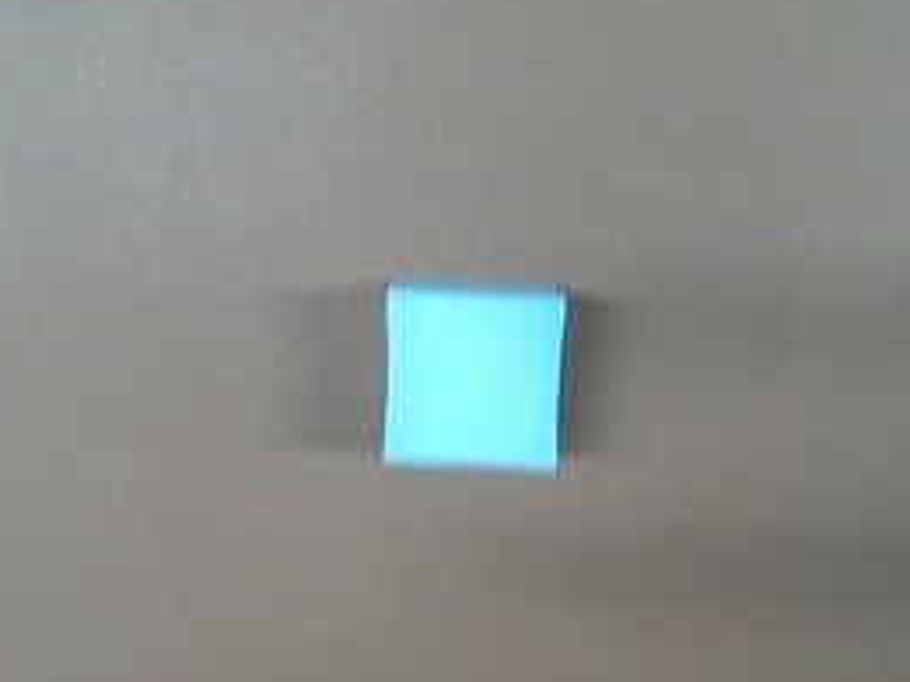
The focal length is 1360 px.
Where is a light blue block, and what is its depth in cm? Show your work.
Location: (470, 347)
Endpoints: (470, 465), (477, 287)
Span in pixels = √((477 − 470)² + (465 − 287)²) = 178 px
True span ≈ 6.1 cm
Distance = focal length × true span / span in pixels = 1360 × 6.1 / 178 = 46.6 cm
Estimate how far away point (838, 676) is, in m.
0.55
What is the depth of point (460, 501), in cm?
53.6
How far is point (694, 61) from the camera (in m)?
0.50
